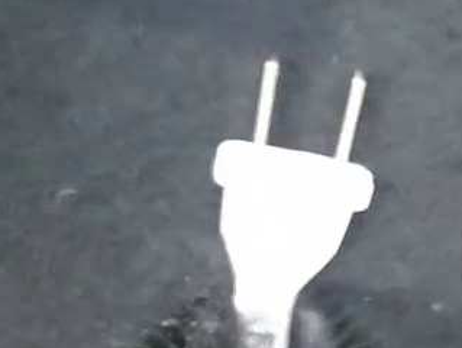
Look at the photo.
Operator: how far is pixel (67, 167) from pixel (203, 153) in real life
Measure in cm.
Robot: ~2.2 cm
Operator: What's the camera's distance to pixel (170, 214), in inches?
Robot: ~4.4 in
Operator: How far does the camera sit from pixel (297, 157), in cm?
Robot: ~10.5 cm
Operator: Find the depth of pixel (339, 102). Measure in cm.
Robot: ~10.3 cm
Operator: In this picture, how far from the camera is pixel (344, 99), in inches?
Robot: ~4.1 in
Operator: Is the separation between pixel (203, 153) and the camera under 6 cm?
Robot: no
